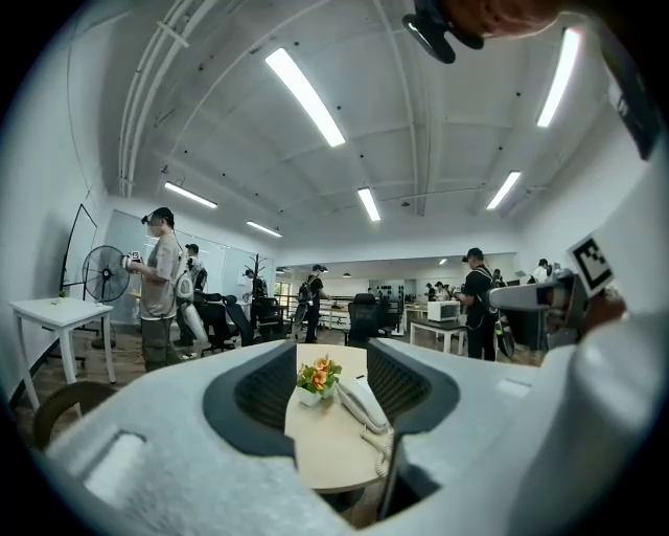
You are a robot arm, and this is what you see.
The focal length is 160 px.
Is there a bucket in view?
No.
Find the telephone. Give the pixel, then the depth in m.
(361, 400), 0.39 m
